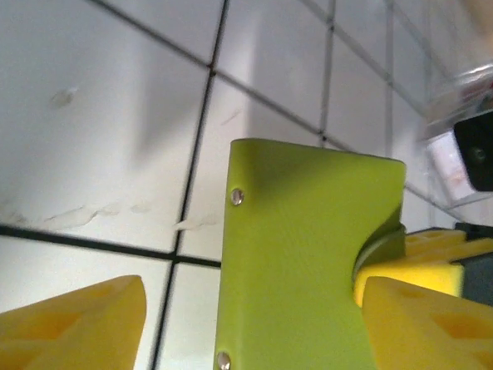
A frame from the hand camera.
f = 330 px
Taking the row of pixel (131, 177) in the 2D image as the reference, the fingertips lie below it.
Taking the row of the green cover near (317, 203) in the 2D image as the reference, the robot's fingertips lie below it.
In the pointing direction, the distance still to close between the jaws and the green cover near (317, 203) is 4 centimeters.
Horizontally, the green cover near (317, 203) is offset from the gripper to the right.
